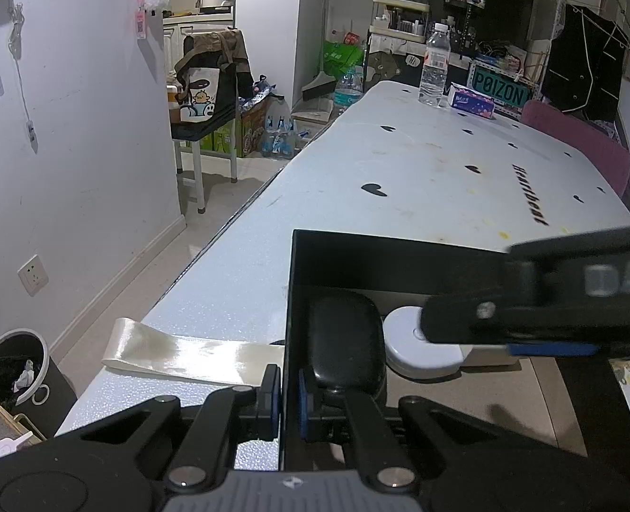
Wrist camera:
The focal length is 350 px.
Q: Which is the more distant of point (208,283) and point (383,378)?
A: Comparing how far point (208,283) and point (383,378) are from the camera, the farther is point (208,283).
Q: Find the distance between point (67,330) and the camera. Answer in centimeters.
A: The range from the camera to point (67,330) is 93.1 cm.
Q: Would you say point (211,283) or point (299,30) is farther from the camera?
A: Between point (211,283) and point (299,30), the one lying at greater depth is point (299,30).
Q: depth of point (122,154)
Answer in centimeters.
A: Point (122,154) sits 100.9 cm from the camera.
